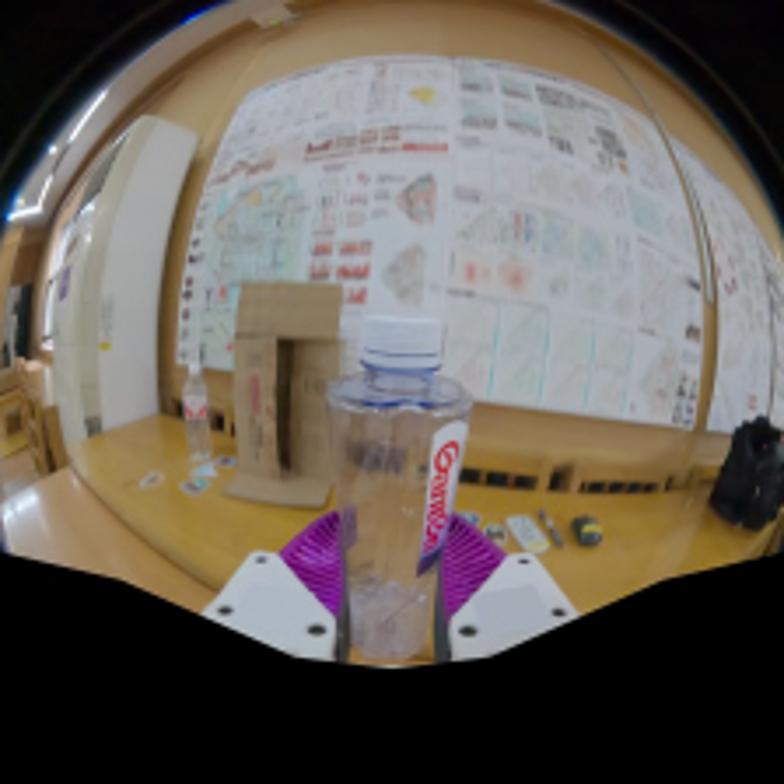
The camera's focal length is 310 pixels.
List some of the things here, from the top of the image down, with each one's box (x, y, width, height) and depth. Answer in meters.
brown cardboard box: [224, 284, 119, 224], 0.548 m
yellow tape measure: [570, 518, 32, 28], 0.437 m

